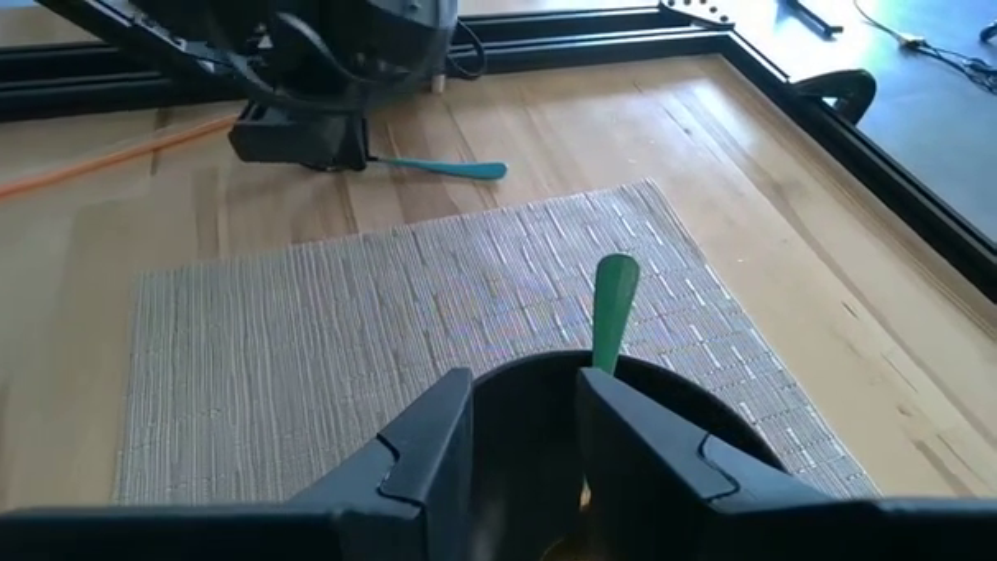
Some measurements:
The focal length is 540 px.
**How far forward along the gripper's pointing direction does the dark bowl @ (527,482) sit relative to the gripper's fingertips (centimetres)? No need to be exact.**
around 9 cm

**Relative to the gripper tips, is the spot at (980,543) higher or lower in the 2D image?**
lower

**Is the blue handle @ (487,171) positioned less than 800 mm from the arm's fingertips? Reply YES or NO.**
YES

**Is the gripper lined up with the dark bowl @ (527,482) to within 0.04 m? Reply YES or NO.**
NO

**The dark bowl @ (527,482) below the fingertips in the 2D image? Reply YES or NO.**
YES

